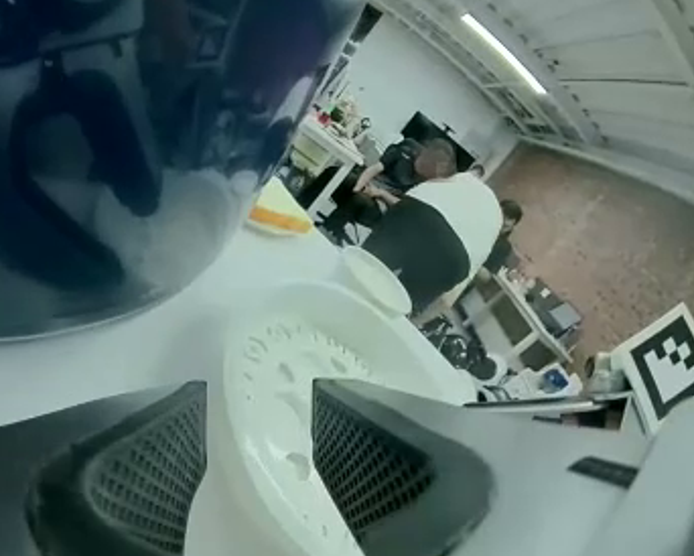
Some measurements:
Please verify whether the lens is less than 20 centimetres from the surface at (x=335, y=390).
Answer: Yes.
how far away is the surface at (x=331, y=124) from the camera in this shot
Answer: Looking through the camera, the surface at (x=331, y=124) is about 227 centimetres away.
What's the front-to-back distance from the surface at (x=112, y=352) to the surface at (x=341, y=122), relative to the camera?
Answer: The surface at (x=341, y=122) is farther from the camera than the surface at (x=112, y=352) by 248 centimetres.
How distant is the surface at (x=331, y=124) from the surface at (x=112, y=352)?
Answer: Straight-line distance, the surface at (x=112, y=352) to the surface at (x=331, y=124): 248 centimetres.
